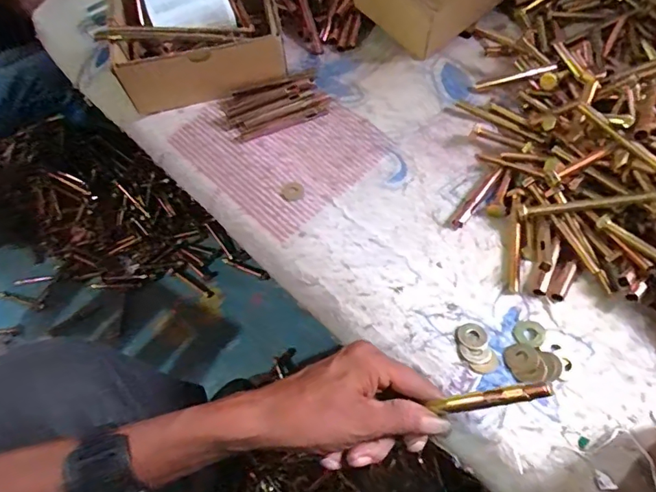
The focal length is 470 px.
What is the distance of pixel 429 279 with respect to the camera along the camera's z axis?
42.7 cm

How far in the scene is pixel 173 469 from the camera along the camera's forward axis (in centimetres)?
31.1

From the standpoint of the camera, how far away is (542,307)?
1.335 feet

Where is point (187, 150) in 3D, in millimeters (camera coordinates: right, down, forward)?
(-157, -107, 527)

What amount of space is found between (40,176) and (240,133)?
704 millimetres

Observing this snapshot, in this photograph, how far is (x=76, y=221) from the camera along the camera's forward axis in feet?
3.292

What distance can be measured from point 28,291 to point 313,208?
83.6 cm

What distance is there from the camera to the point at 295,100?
0.532m

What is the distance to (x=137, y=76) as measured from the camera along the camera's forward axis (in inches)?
19.57

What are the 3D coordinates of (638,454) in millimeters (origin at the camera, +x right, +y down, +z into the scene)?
(224, 151, 342)

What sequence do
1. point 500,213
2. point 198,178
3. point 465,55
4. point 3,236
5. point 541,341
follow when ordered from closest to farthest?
point 541,341 → point 500,213 → point 198,178 → point 465,55 → point 3,236

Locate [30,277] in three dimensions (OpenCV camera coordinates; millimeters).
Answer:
(-639, 68, 1015)

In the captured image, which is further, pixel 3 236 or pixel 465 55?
pixel 3 236

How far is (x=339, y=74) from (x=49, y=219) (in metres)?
0.778

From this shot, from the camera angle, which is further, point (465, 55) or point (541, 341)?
point (465, 55)

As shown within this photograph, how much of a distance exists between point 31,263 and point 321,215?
84.7 cm

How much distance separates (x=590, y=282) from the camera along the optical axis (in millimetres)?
416

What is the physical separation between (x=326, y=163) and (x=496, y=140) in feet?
0.581

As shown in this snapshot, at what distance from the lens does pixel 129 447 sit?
304mm

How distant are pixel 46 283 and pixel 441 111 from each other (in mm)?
904

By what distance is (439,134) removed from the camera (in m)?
0.518

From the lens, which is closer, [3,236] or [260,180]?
[260,180]

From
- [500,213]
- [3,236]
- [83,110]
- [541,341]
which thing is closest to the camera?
[541,341]
